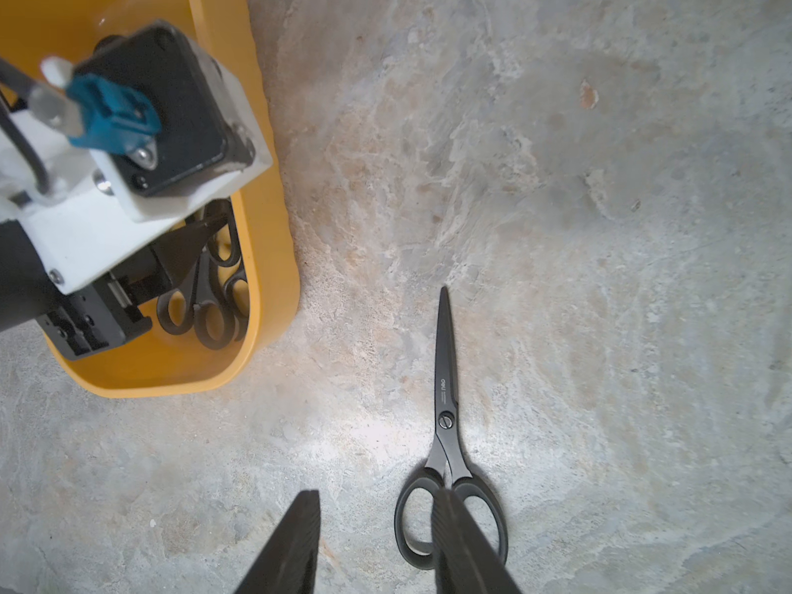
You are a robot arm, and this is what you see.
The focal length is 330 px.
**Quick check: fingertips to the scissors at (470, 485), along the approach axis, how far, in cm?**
Approx. 7.7 centimeters.

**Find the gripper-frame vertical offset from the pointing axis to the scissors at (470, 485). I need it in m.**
The gripper should go 0.093 meters down.

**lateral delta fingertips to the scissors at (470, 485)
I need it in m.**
It comes to 0.057 meters to the right.

